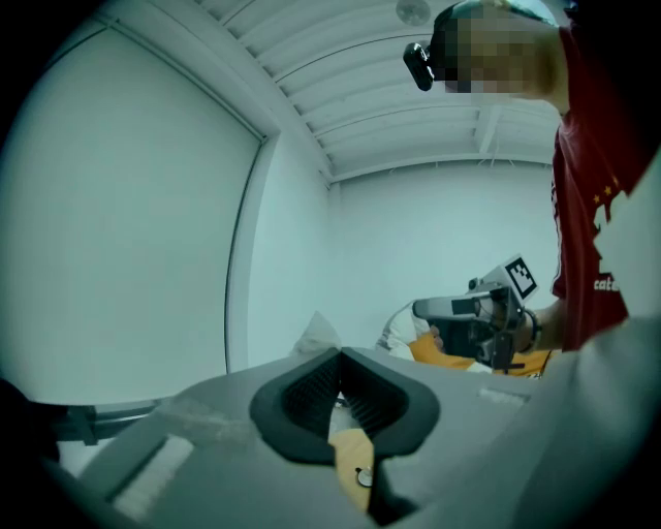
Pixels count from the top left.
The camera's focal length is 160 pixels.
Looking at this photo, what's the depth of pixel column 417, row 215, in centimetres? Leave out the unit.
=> 149
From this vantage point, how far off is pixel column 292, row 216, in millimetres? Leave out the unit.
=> 1226
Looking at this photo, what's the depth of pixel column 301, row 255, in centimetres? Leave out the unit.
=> 128
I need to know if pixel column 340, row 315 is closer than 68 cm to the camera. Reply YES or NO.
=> NO.
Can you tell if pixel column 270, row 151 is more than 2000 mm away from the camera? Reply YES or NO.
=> NO.
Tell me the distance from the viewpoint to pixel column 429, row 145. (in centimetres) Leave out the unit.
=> 136
